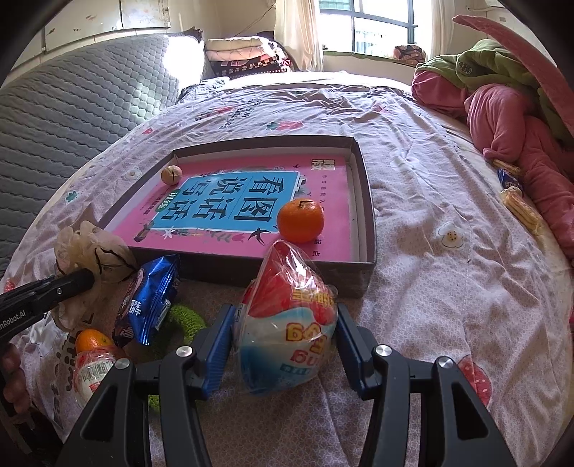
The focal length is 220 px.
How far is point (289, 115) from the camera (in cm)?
43.6
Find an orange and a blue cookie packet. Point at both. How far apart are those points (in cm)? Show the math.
Orange: at (300, 220), depth ≈ 16.0 cm
Blue cookie packet: at (150, 297), depth ≈ 11.7 cm
Offset in the image plane ≈ 10.8 cm
Depth offset = 16.0 - 11.7 = 4.3 cm
Total distance = sqrt(offset in the image plane^2 + depth offset^2) = sqrt(10.8^2 + 4.3^2) = 11.6 cm
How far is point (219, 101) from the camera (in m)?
0.617
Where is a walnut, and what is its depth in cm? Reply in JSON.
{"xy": [171, 174], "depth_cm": 26.7}
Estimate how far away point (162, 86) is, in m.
0.814
